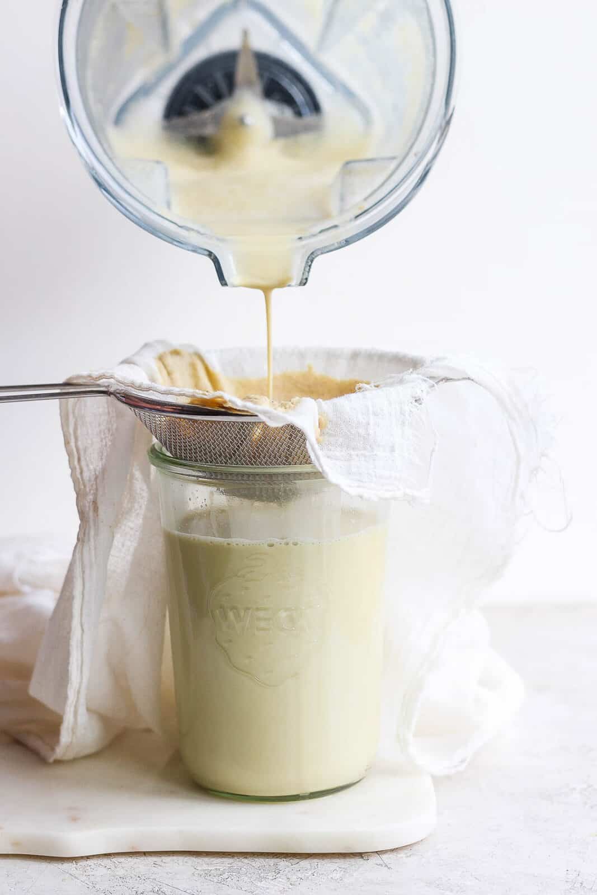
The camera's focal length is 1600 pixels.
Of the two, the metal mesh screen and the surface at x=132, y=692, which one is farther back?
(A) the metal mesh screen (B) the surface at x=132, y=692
B
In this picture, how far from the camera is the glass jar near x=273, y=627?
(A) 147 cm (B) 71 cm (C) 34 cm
B
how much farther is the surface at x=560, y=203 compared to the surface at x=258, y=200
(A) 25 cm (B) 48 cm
A
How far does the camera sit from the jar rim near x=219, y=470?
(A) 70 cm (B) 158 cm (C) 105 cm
A
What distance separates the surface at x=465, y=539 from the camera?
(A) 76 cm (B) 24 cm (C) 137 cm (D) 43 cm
A
